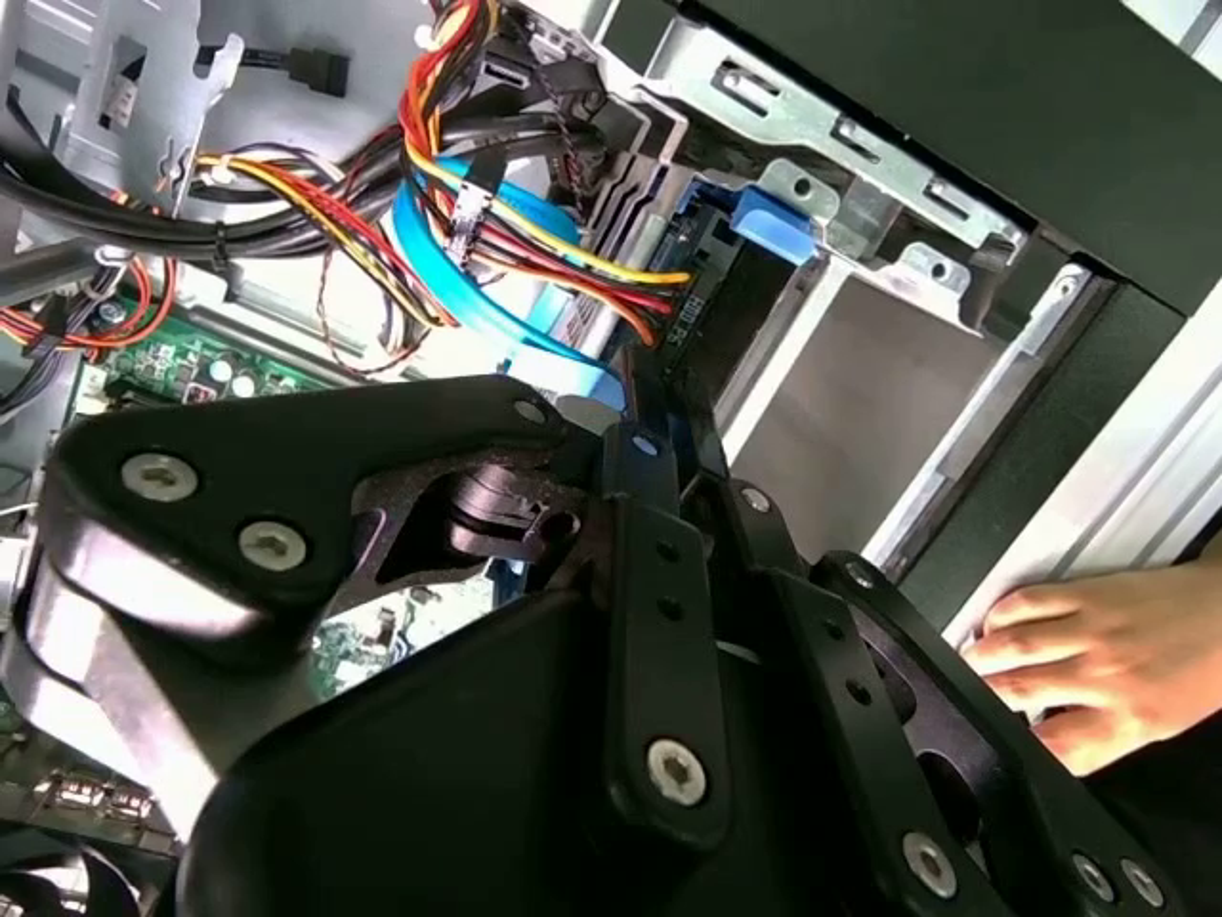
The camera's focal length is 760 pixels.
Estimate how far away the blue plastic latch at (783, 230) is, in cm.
14.7
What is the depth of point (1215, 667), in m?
0.368
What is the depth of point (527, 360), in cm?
15.8
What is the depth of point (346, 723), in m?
0.063
